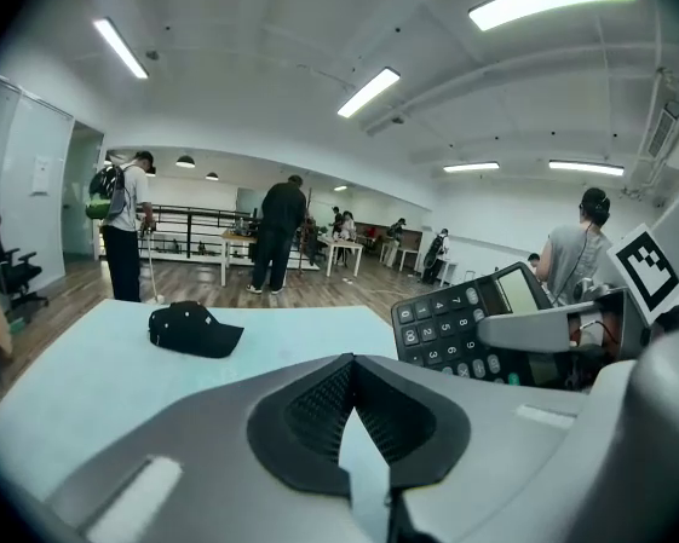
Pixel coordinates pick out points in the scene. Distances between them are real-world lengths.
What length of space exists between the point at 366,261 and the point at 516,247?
4364 mm

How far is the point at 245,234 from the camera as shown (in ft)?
8.17

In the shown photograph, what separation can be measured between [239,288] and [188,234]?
165.7 centimetres

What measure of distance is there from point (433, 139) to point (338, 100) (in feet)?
7.11

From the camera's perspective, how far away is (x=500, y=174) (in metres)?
3.10

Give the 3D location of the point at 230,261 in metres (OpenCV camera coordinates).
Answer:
(-2.133, -0.178, 3.310)

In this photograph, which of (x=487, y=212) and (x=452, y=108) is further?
(x=487, y=212)

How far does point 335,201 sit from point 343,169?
128.07 inches

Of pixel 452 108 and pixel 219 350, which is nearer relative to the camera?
pixel 219 350

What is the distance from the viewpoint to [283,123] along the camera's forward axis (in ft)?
9.37

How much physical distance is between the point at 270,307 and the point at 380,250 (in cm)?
509.9

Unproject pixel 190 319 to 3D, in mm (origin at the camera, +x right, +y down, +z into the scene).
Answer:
(-411, 134, 423)

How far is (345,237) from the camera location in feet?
15.39

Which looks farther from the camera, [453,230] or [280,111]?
[453,230]

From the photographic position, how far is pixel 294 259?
409.7 cm

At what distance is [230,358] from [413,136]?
4674 mm

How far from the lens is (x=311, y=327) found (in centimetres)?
66.5

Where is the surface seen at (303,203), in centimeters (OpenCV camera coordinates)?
(-50.6, -92.6, 238.9)

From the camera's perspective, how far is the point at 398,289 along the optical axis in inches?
148.64

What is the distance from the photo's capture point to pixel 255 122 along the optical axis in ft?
8.71

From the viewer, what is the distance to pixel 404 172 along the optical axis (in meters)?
4.29

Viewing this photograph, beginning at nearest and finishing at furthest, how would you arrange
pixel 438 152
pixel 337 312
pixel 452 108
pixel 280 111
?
pixel 337 312
pixel 452 108
pixel 280 111
pixel 438 152

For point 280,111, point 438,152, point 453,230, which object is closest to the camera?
point 280,111
